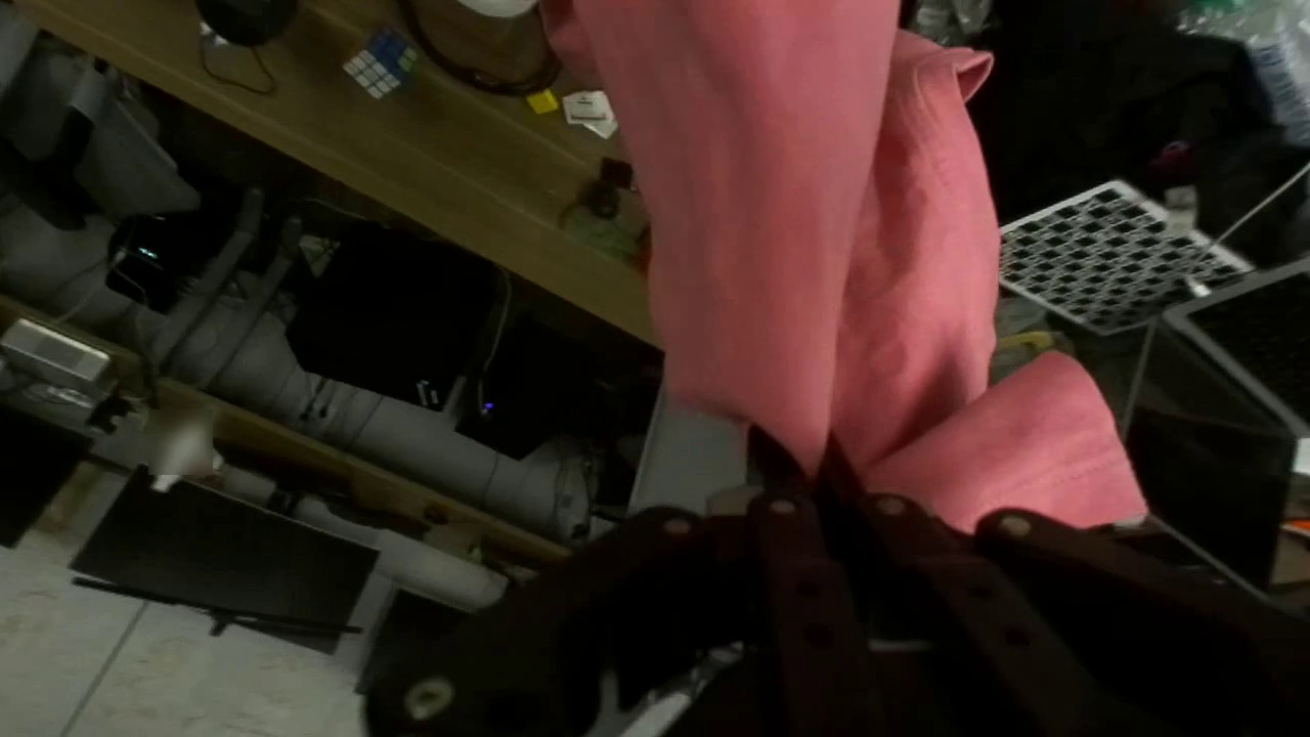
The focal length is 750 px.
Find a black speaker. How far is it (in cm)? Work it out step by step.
Position in the image: (389, 320)
Edges: (314, 287), (476, 338)
Apparent size = sqrt((476 - 314)^2 + (338 - 287)^2) = 170 px
True size: about 52.2 cm
Depth = focal length * true size / apparent size = 750 * 52.2 / 170 = 230.3 cm
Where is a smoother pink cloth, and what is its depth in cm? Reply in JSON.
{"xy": [789, 105], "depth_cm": 14.3}
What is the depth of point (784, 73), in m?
0.142
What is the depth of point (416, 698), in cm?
8.5
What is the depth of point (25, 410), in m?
2.341
